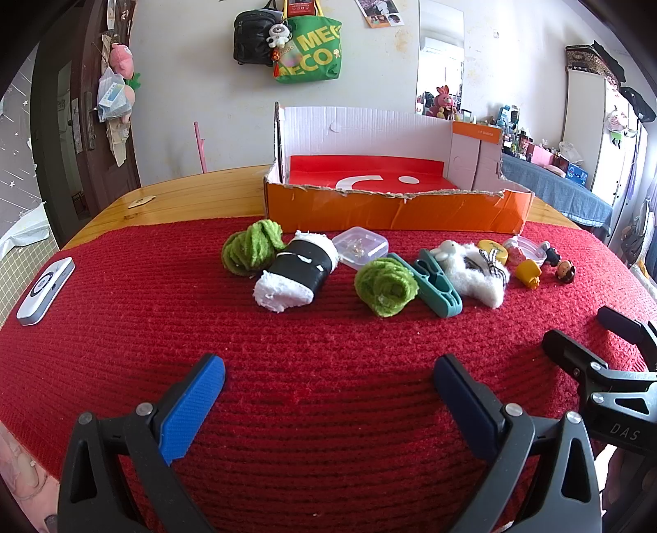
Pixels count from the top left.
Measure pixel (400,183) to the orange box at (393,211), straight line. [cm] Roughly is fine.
18 cm
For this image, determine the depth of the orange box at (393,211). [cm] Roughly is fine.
19 cm
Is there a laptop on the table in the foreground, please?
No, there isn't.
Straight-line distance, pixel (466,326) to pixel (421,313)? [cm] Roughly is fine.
3 cm
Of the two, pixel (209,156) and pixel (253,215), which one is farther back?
pixel (209,156)
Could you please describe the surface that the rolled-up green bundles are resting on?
They are resting on a red, ribbed cloth spread over a wooden table.
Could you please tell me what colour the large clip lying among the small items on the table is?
Teal green
